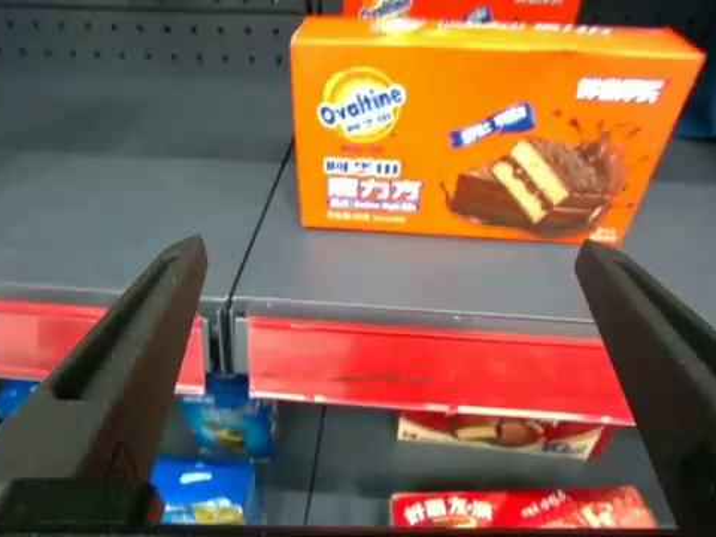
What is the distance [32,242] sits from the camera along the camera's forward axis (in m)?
0.256

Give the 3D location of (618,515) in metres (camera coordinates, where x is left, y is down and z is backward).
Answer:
(-0.232, 0.220, -0.428)

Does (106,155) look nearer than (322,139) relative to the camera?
No

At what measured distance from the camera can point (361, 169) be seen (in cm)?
23.1

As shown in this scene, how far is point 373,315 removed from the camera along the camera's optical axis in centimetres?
21.8

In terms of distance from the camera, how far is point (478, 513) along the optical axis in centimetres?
42.6

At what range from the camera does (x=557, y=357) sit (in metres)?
0.214

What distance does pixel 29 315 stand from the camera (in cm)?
23.0

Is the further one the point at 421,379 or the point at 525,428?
the point at 525,428

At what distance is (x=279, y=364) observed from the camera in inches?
8.90

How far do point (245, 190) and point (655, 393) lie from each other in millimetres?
249

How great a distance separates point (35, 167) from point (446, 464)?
49.1cm

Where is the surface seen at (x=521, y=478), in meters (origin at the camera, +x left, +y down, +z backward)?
(-0.185, 0.237, -0.546)

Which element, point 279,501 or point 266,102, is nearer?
point 266,102

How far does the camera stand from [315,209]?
0.249m

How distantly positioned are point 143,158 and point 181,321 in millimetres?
256

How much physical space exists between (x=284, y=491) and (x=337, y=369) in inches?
14.76
